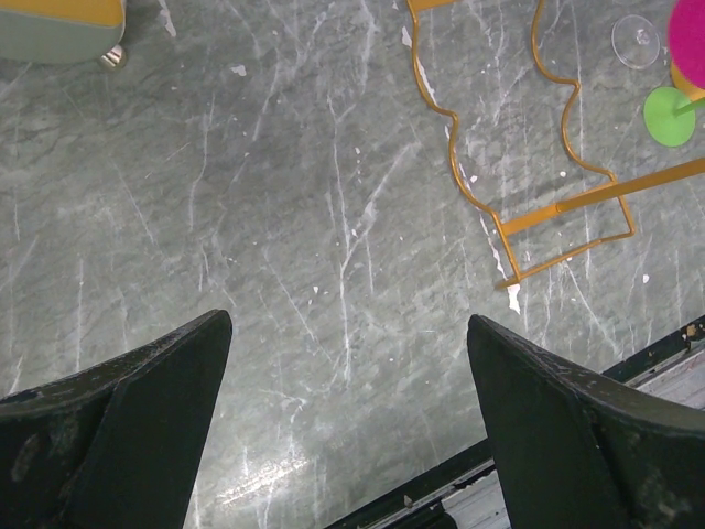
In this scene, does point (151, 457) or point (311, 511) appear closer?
point (151, 457)

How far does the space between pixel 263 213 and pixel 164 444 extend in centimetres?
32.1

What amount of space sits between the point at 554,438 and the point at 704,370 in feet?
1.893

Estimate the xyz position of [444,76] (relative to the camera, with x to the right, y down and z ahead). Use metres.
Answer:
(0.099, -0.204, 0.458)

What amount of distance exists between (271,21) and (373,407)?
390 millimetres

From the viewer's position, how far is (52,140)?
0.370 metres

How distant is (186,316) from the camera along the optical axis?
0.386 meters

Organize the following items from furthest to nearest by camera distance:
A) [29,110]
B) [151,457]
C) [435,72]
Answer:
[435,72] > [29,110] > [151,457]

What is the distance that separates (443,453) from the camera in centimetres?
43.3

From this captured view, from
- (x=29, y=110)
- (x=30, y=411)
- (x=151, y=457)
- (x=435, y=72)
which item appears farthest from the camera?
(x=435, y=72)

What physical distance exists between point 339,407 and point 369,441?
45 mm

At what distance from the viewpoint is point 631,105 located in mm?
512

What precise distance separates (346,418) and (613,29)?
546mm

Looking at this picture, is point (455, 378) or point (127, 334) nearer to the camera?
point (127, 334)

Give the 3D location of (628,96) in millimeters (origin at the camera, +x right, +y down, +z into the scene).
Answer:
(333, -205, 512)

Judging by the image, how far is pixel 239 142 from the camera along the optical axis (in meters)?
0.406

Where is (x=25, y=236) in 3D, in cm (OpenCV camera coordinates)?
(-27.6, -2.6, 36.1)

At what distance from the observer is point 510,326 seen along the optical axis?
1.500 feet

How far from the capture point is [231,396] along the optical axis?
0.391 metres

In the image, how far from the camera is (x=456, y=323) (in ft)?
1.457

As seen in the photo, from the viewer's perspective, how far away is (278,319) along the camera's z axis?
404 mm

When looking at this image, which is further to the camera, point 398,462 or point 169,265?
point 398,462

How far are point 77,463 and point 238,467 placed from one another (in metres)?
0.356
